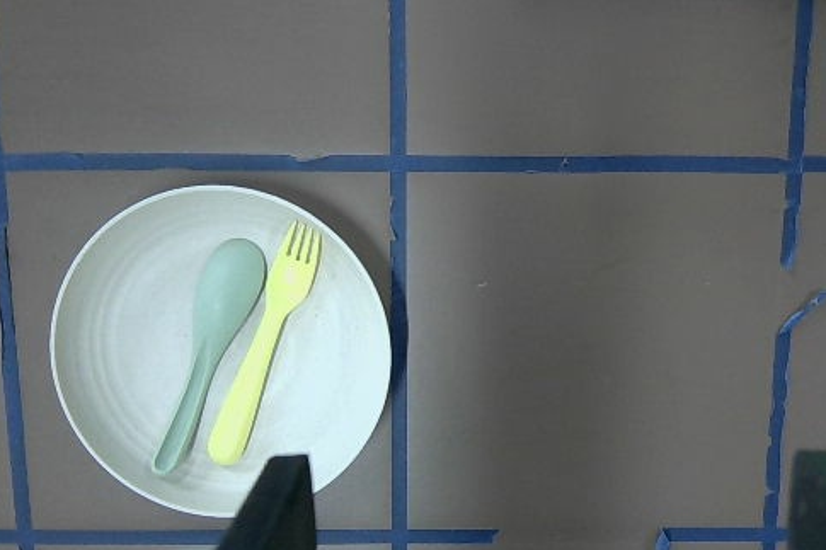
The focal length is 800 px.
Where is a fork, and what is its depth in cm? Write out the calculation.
Position in the image: (264, 372)
Edge pixels: (216, 461), (311, 228)
Apparent size = √((311 − 216)² + (461 − 228)²) = 252 px
Real size ≈ 15.6 cm
Depth = focal length × real size ÷ apparent size = 800 × 15.6 ÷ 252 = 49.5 cm
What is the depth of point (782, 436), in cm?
50.3
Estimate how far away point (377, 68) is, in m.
0.46
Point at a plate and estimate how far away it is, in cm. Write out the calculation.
Position in the image: (113, 385)
Edge pixels: (59, 397), (379, 298)
Apparent size = √((379 − 59)² + (397 − 298)²) = 335 px
Real size ≈ 20.1 cm
Depth = focal length × real size ÷ apparent size = 800 × 20.1 ÷ 335 = 48.0 cm
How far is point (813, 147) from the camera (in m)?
0.47
